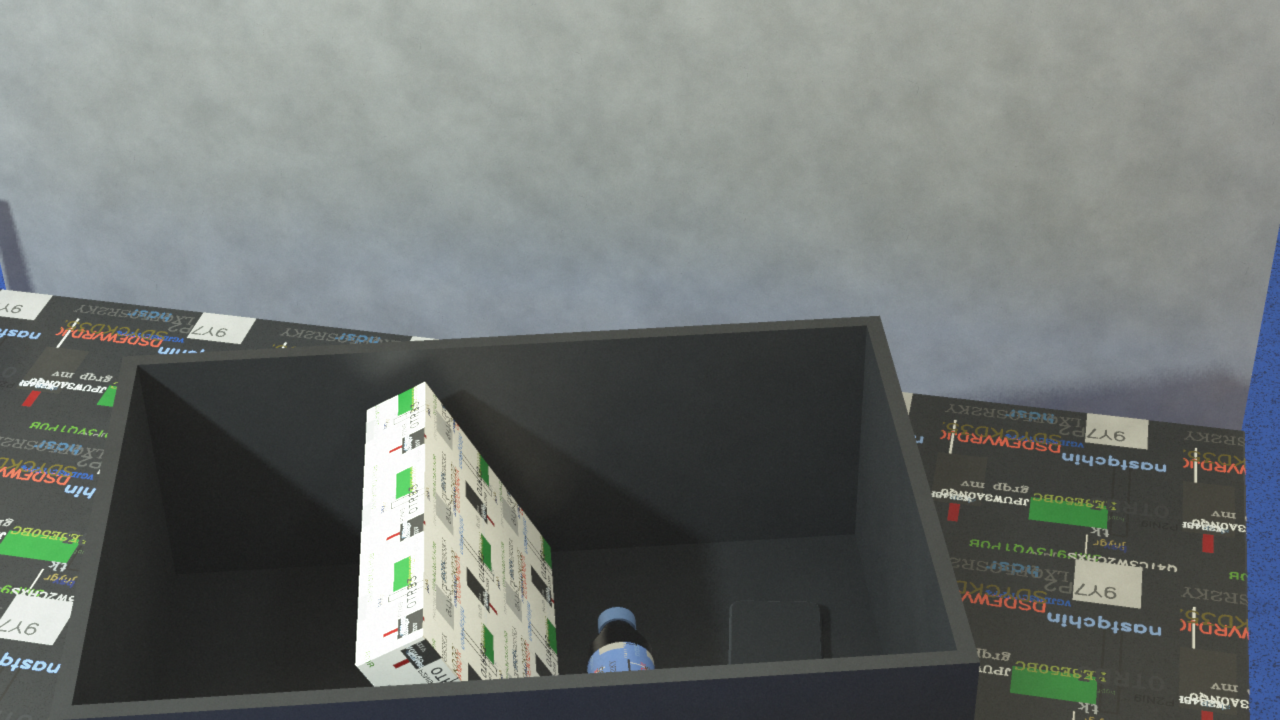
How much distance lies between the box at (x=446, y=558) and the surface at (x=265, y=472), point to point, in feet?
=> 0.9
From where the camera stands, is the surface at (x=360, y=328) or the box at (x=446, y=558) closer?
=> box at (x=446, y=558)
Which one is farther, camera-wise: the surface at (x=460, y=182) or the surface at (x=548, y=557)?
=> surface at (x=460, y=182)
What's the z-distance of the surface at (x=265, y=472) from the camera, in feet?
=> 5.8
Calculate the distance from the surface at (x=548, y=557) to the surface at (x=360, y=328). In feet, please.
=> 1.8
